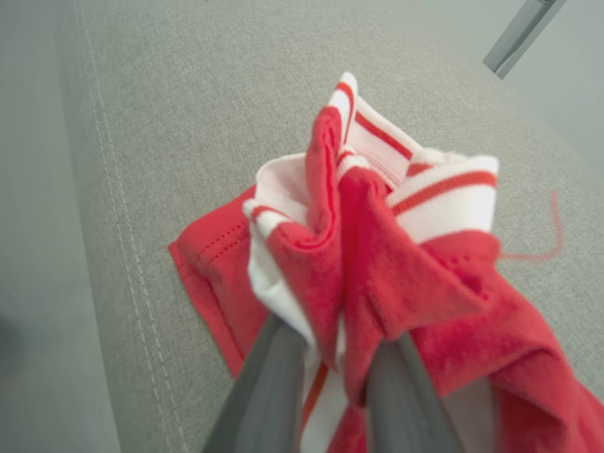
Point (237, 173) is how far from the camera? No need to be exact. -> It's about 8 inches away.
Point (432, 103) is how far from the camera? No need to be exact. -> It's about 11 inches away.
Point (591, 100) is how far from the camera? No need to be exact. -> It's about 21 inches away.
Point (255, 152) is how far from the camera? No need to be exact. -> It's about 8 inches away.
